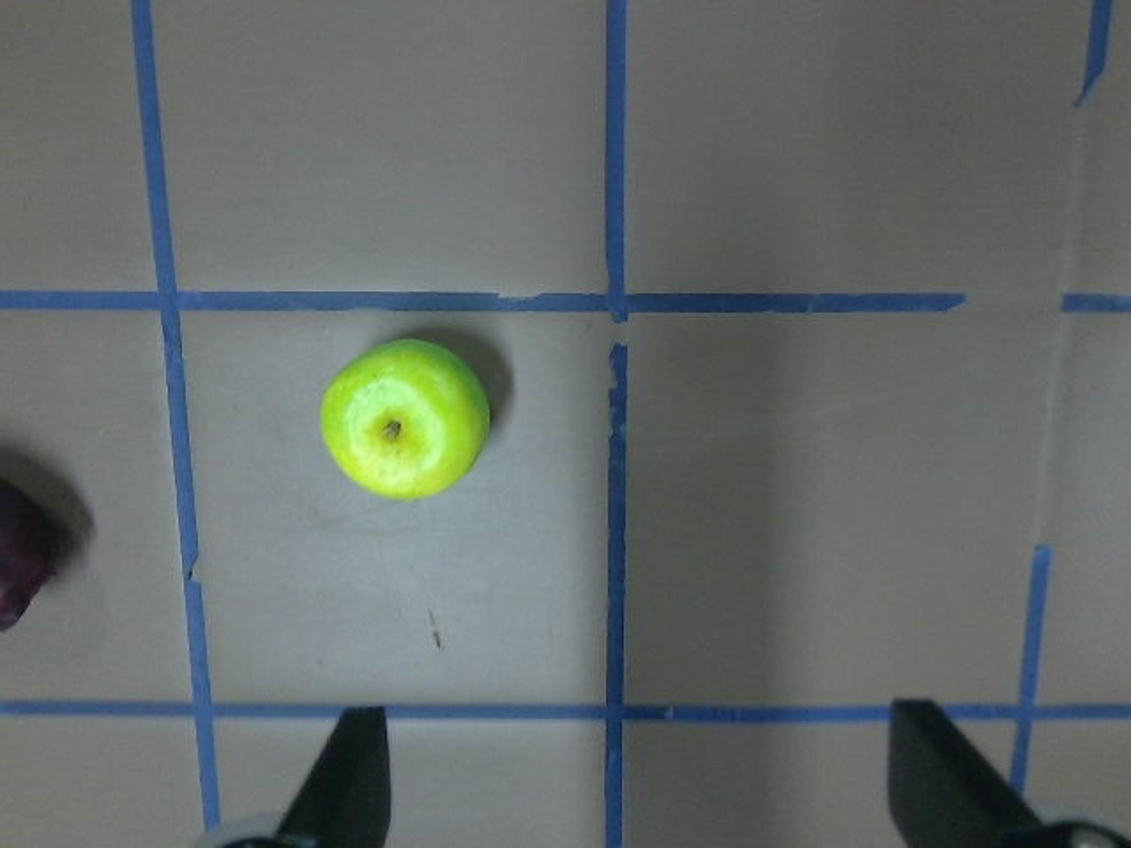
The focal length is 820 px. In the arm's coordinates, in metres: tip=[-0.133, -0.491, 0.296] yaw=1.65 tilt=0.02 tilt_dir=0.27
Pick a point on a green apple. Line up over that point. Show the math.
Green apple: at (407, 414)
Where the gripper would land: (594, 459)
Gap right in the picture: about -0.090 m
Gap up in the picture: about 0.034 m
Picture right, in the arm's axes = (cos(yaw), sin(yaw)) = (cos(1.65), sin(1.65)) = (-0.079, 0.997)
Picture up, in the arm's axes = (-sin(yaw), cos(yaw)) = (-0.997, -0.079)
Move = gap right * picture right + gap up * picture up = -0.090 * (-0.079, 0.997) + 0.034 * (-0.997, -0.079) = (-0.027, -0.092) m
Target = tip + move = (-0.133, -0.491) + (-0.027, -0.092) = (-0.160, -0.583) m
Length of the move = sqrt((-0.027)^2 + (-0.092)^2) = 0.096 m
Lined up before moving (within 0.02 m)? 0.096 >= 0.02, so no
